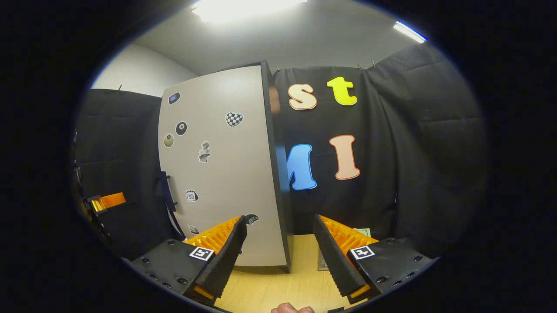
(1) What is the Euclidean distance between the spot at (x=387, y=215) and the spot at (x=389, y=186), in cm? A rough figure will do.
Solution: Best guess: 23 centimeters.
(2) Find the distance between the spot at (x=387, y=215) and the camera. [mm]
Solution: I'd say 621 millimeters.
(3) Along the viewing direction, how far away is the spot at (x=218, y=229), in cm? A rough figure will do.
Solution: It's roughly 11 centimeters from the lens.
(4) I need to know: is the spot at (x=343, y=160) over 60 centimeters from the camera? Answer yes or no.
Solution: Yes
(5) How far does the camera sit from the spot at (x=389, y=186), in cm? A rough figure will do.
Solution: It's 64 centimeters away.
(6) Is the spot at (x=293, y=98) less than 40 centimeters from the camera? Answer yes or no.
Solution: No
